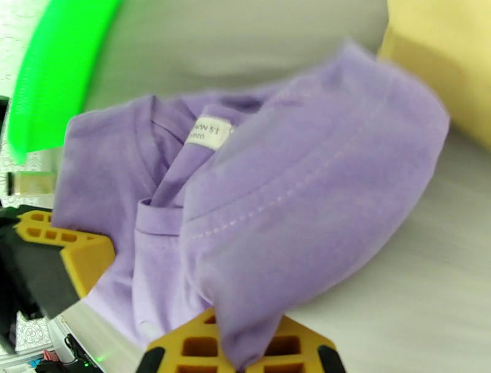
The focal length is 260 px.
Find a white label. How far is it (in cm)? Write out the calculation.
Location: (208, 132)
Endpoints: (206, 147), (214, 117)
Apparent span = √((214 - 206)² + (147 - 117)²) = 31 px
Physical span ≈ 1.7 cm
Depth = focal length · physical span / apparent span = 260 · 1.7 / 31 = 14.3 cm
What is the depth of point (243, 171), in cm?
9.8
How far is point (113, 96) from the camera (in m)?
0.270
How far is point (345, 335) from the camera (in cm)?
15.2
